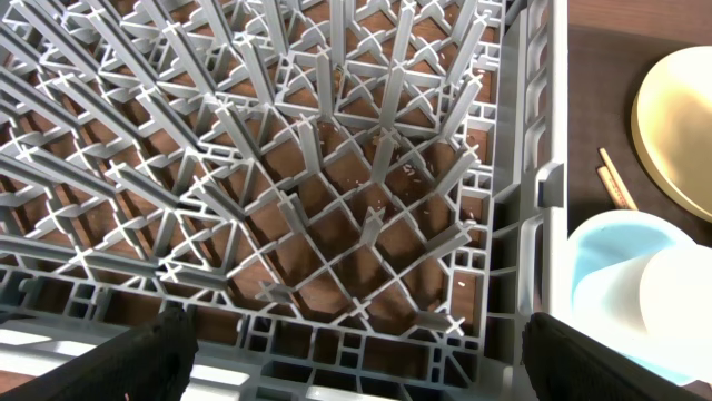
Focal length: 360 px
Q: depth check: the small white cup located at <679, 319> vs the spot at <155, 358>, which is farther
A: The small white cup located at <679, 319> is the more distant one.
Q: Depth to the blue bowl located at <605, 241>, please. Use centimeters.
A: Estimated at 27.9 cm.
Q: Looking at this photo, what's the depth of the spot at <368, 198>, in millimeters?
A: The spot at <368, 198> sits about 304 mm away.
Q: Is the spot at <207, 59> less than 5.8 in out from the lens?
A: no
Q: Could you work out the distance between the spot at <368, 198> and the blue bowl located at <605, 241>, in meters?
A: About 0.189 m, straight-line.
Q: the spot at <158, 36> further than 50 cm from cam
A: no
